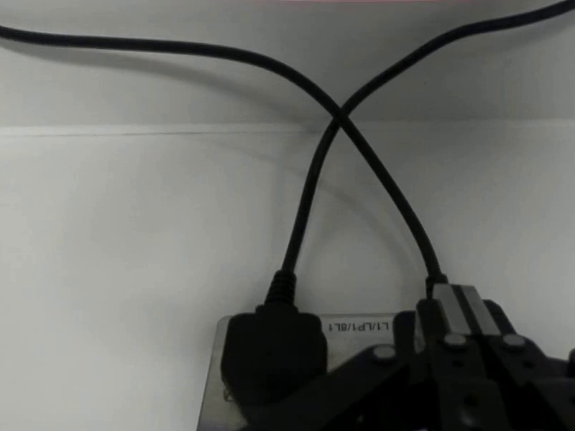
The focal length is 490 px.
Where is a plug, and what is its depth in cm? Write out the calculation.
Location: (275, 347)
Opposite edges: (221, 374), (314, 314)
Span in the image = sqrt((314 - 221)^2 + (374 - 314)^2) = 111 px
Physical span: about 4.8 cm
Depth = focal length * physical span / span in the image = 490 * 4.8 / 111 = 21.2 cm
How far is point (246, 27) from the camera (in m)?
0.30
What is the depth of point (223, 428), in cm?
21.7
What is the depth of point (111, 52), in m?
0.31
